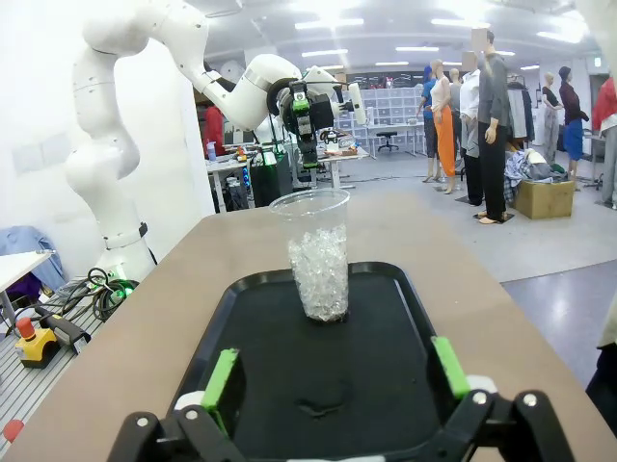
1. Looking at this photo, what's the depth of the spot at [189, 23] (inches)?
24.0 inches
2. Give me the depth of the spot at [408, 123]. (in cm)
532.6 centimeters
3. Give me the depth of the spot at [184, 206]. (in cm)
185.3 centimeters
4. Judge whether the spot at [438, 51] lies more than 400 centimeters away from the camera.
yes
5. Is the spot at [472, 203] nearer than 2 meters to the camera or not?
no
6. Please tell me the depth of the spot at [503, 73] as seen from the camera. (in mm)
2350 millimeters
